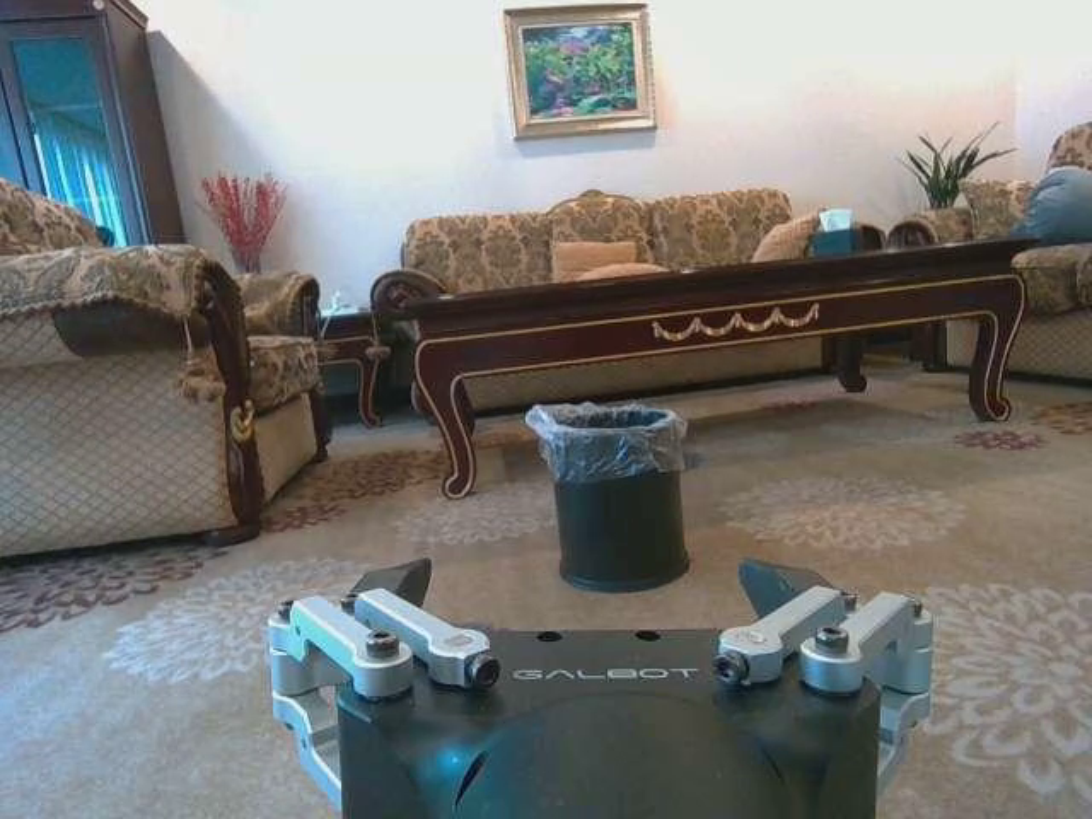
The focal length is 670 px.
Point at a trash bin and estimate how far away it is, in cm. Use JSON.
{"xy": [611, 456], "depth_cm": 104.8}
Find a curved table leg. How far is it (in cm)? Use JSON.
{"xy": [999, 328], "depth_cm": 186.3}
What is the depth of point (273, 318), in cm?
214.9
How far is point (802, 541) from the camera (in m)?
1.21
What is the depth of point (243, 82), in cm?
345.8
